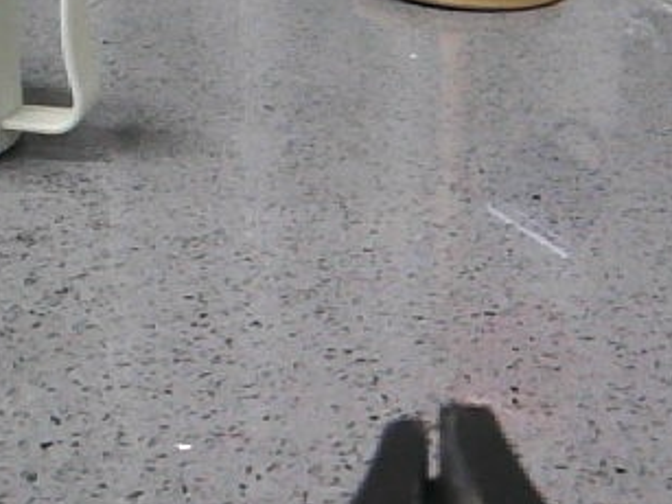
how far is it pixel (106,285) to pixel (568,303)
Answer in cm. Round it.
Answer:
Approx. 13 centimeters
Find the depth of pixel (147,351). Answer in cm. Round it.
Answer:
Approx. 28 centimeters
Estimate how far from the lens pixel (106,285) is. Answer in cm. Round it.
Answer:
Approx. 31 centimeters
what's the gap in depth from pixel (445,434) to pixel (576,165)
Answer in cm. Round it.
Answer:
Approx. 29 centimeters
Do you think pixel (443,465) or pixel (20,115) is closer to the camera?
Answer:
Pixel (443,465)
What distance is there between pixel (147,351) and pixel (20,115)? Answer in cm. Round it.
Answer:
Approx. 14 centimeters
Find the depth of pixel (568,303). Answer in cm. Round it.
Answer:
Approx. 31 centimeters
